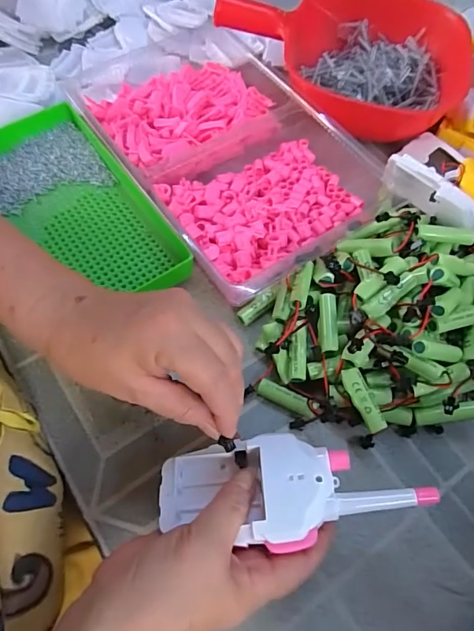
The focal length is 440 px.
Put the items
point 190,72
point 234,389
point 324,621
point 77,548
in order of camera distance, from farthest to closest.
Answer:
1. point 190,72
2. point 77,548
3. point 324,621
4. point 234,389

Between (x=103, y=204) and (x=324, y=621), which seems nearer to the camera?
(x=324, y=621)

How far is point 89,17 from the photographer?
1.843 feet

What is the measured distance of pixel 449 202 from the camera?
1.340 ft

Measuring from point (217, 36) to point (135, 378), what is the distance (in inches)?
19.27

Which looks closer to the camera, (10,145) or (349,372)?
(349,372)

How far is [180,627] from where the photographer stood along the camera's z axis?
0.748 feet

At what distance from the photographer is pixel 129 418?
0.365 meters

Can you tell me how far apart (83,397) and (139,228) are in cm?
17.0

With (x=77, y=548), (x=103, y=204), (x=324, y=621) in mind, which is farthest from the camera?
(x=103, y=204)

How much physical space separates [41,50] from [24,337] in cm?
47.5

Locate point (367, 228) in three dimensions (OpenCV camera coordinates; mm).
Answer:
(123, -82, 416)

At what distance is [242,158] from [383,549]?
40.2 centimetres

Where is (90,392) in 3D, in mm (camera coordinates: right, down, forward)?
(-123, 64, 376)

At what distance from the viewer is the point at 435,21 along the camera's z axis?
52.0 cm

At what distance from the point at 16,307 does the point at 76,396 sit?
125 millimetres

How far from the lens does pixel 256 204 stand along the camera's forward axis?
1.387ft

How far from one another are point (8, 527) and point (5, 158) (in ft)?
1.169

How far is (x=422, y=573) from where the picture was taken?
325 mm

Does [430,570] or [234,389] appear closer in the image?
[234,389]

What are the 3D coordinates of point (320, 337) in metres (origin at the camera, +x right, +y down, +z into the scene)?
(0.070, 0.018, 0.371)

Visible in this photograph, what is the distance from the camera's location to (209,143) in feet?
1.505

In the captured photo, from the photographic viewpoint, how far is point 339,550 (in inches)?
13.05
